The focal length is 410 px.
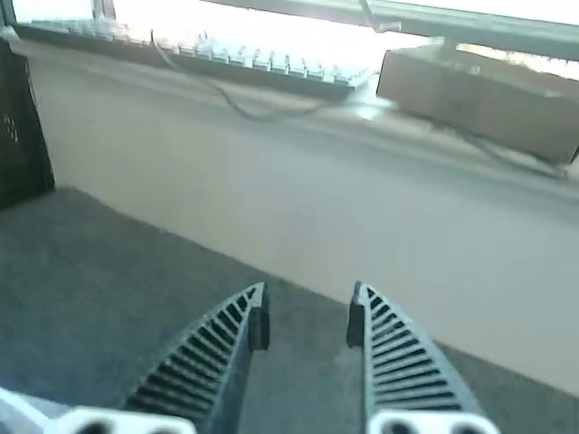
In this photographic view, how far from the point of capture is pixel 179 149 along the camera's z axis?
1.787 ft

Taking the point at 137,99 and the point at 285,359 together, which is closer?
the point at 285,359

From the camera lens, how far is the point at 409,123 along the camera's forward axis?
38.6cm

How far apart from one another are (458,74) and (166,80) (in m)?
0.306

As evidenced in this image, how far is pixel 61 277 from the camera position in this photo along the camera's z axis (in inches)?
20.95

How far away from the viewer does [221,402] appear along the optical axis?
0.084 meters

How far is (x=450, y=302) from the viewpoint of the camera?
469mm

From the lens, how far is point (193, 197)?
1.895 ft

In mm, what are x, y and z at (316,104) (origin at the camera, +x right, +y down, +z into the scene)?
(16, -110, 396)

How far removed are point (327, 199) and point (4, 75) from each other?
0.507 meters

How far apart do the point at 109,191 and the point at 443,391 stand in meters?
0.670

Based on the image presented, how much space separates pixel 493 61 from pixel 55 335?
1.759 feet

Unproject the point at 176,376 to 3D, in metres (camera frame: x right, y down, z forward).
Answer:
(-0.026, 0.034, 0.088)

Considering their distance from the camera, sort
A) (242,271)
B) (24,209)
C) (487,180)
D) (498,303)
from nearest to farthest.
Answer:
(487,180)
(498,303)
(242,271)
(24,209)

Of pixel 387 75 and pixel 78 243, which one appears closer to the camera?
pixel 387 75

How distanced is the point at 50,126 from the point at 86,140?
77mm

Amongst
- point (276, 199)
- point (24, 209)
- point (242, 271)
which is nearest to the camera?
point (276, 199)

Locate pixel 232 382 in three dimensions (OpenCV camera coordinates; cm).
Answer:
(-1.5, 3.8, 9.3)

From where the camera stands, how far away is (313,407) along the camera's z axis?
41.5 cm

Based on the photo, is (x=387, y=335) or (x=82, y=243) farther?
(x=82, y=243)

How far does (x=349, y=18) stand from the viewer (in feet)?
2.337

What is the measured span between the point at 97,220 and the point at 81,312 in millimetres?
205

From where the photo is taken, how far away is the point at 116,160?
0.614m
